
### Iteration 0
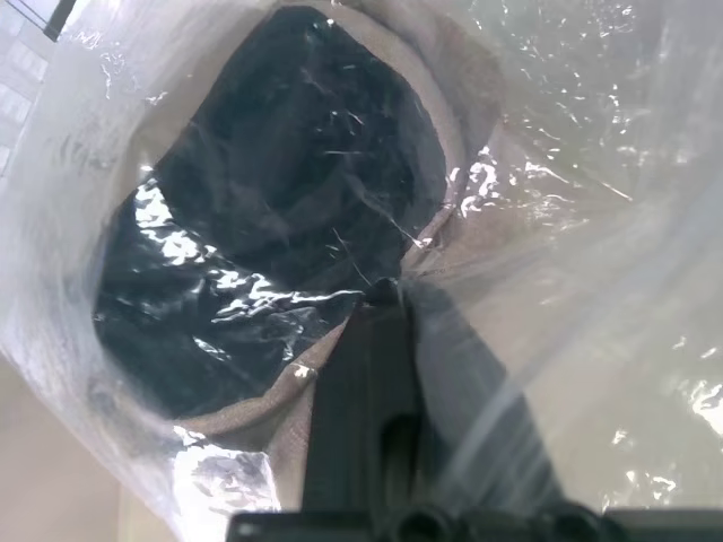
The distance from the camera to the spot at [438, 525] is 49 millimeters.

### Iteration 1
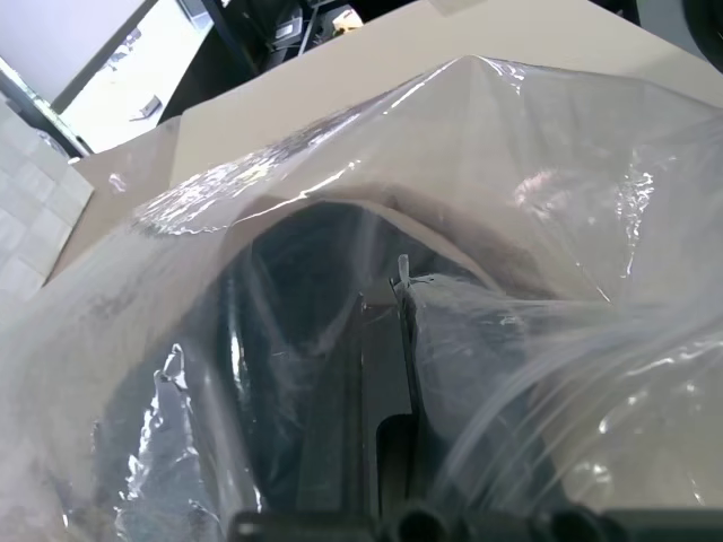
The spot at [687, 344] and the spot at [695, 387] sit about 12 millimeters from each other.

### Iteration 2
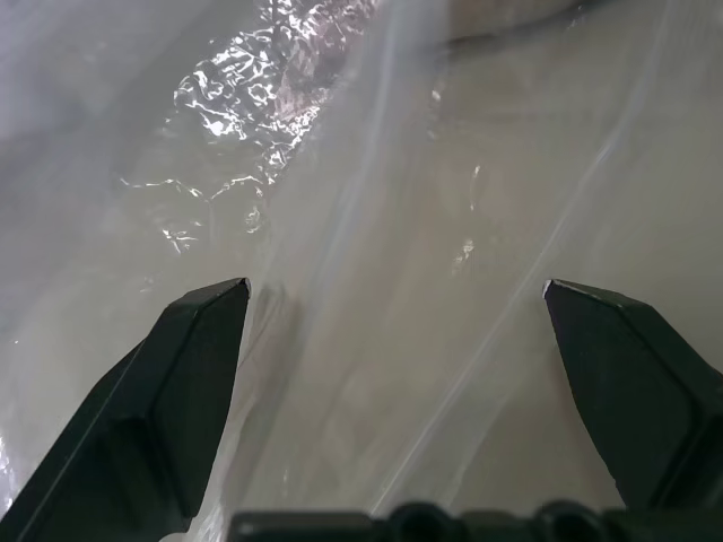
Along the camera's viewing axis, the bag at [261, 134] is 146 millimeters out.
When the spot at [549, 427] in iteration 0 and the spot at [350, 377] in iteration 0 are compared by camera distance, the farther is the spot at [549, 427] in iteration 0.
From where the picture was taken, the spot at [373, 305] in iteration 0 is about 99 millimeters away.
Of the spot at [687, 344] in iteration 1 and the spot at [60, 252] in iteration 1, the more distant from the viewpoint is the spot at [60, 252] in iteration 1.
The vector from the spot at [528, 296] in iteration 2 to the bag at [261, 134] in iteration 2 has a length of 98 millimeters.
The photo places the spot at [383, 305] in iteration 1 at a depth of 89 millimeters.
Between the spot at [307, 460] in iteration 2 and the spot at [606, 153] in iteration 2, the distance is 106 millimeters.
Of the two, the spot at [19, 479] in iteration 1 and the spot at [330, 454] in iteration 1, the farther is the spot at [19, 479] in iteration 1.
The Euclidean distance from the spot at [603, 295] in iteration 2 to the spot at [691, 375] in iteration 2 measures 23 millimeters.
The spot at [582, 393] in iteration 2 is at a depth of 86 millimeters.
